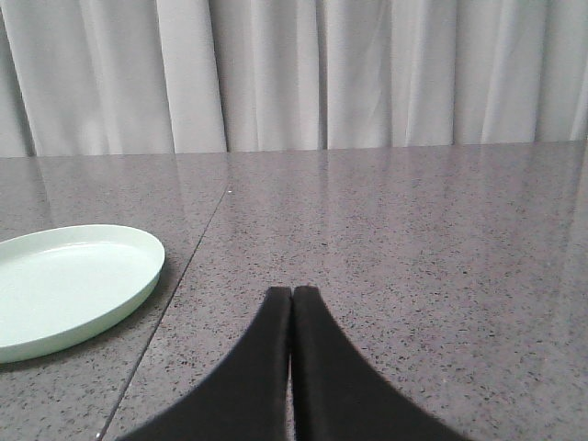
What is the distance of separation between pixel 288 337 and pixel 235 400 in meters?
0.025

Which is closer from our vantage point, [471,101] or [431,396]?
[431,396]

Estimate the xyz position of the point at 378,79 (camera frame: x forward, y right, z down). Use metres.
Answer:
(0.765, 0.146, -0.207)

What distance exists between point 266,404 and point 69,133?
78.0cm

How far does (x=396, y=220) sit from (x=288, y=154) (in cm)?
30.5

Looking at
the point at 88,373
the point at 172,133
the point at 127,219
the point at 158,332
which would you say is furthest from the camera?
the point at 172,133

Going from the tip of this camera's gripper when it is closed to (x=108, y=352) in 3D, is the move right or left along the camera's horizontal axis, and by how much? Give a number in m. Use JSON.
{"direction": "left", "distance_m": 0.124}

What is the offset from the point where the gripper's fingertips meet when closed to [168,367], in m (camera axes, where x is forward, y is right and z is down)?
(0.172, -0.079, 0.077)

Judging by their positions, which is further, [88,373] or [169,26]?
[169,26]

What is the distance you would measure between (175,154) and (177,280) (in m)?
0.414

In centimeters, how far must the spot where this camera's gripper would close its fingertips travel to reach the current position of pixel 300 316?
2.4

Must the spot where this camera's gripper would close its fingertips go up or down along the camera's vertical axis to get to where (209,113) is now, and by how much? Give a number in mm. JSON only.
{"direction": "up", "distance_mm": 175}

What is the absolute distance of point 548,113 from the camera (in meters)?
0.792

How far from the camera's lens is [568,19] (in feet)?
2.404

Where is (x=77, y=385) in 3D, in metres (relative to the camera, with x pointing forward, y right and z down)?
(0.280, -0.131, 0.113)

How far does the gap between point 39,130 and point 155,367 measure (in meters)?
0.594

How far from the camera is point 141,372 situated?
0.288 meters

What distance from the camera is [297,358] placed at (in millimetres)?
93

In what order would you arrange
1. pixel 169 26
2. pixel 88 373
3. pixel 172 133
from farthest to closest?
pixel 172 133, pixel 169 26, pixel 88 373

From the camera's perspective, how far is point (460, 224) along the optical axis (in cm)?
48.2

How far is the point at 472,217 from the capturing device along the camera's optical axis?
1.639ft

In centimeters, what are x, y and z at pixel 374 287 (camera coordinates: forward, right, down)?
(37.1, 6.8, 7.0)

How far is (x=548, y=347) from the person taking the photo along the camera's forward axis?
11.65 inches

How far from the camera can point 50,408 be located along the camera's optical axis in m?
0.264

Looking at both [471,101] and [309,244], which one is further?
[471,101]

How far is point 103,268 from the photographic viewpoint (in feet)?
1.340

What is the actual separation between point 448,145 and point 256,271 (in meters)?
0.528
